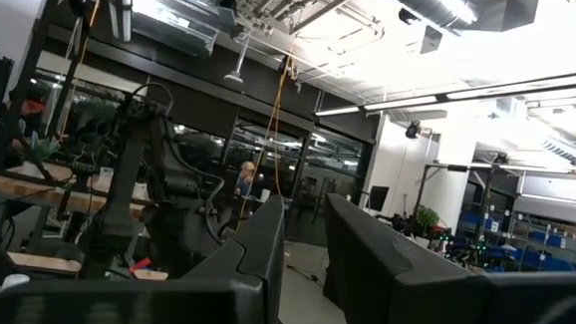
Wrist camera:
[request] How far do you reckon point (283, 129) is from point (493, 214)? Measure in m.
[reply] The actual distance between point (283, 129) and point (493, 214) is close to 3.37 m.
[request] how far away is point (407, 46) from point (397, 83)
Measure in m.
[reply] The distance separating point (397, 83) and point (407, 46) is roughly 0.79 m.
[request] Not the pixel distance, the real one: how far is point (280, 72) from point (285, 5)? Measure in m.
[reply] Going straight from point (280, 72) to point (285, 5) covers 1.56 m.
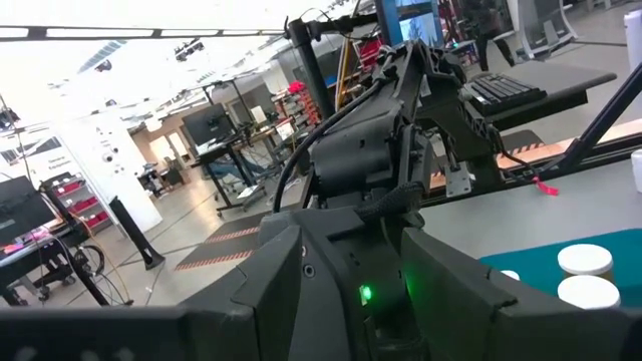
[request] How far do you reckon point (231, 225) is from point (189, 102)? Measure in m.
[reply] The actual distance between point (231, 225) and point (189, 102) is close to 2.42 m.
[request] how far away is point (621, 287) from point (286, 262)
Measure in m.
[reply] The distance separating point (286, 262) and point (621, 287) is roughly 0.45 m.
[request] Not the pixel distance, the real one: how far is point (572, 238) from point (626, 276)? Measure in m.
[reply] Going straight from point (572, 238) to point (626, 276) covers 0.10 m.
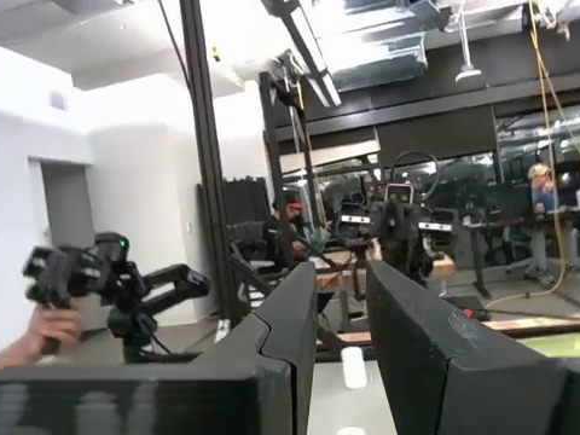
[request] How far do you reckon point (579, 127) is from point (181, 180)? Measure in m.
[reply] The actual distance between point (579, 127) and point (181, 180) is close to 4.24 m.
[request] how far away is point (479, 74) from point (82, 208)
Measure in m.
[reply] The distance separating point (82, 208) and point (479, 74) is roughly 4.51 m.
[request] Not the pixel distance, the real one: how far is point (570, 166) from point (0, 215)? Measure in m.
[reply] Going straight from point (570, 166) to point (0, 215) covers 5.43 m.
